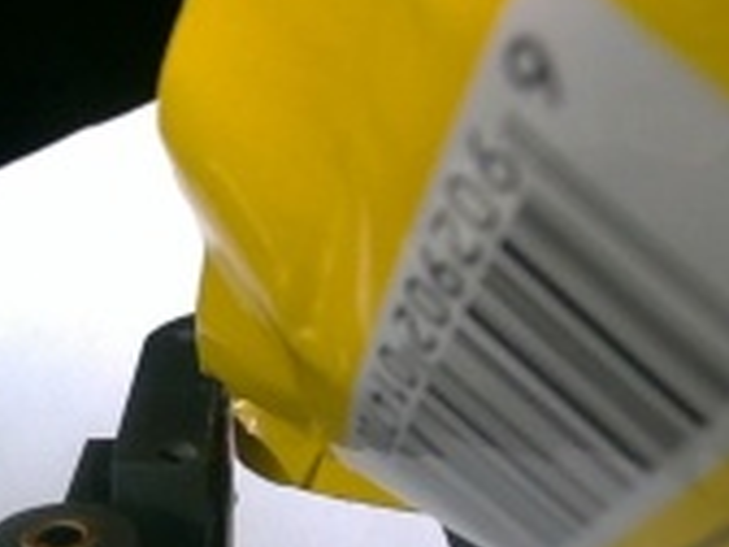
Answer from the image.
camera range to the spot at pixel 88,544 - 7.0 cm
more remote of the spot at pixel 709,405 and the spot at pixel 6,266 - the spot at pixel 6,266
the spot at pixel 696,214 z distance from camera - 4.5 cm
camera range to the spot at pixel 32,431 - 27.9 cm
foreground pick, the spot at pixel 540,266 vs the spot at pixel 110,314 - the spot at pixel 540,266
